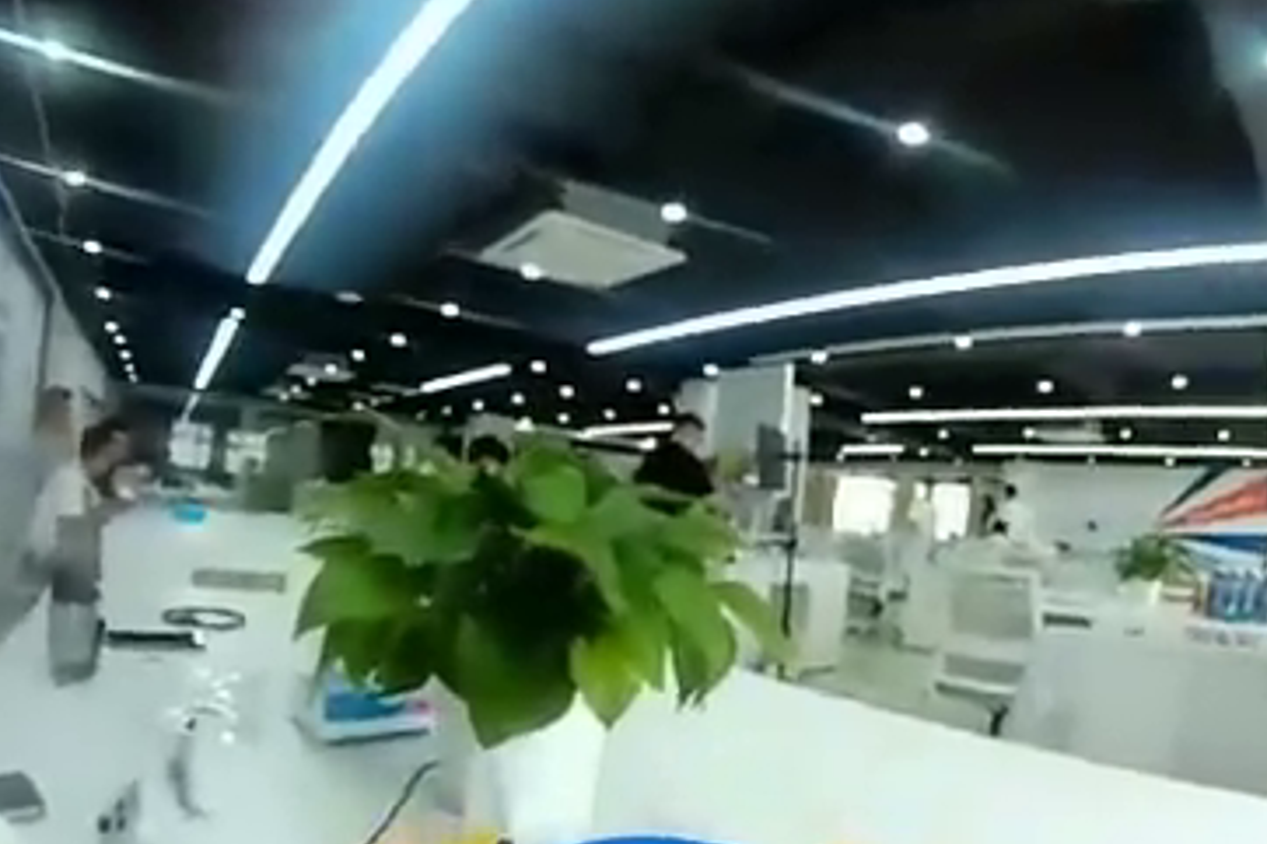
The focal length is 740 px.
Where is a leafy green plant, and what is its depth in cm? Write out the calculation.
Location: (533, 590)
Opposite edges: (509, 465), (555, 720)
Span in the image = √((555 − 509)² + (720 − 465)²) = 259 px
Real span ≈ 18.5 cm
Distance from the camera = focal length × real span ÷ span in the image = 740 × 18.5 ÷ 259 = 52.9 cm
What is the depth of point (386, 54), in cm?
232.1
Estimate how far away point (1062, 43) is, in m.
2.08
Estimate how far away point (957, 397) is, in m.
4.94
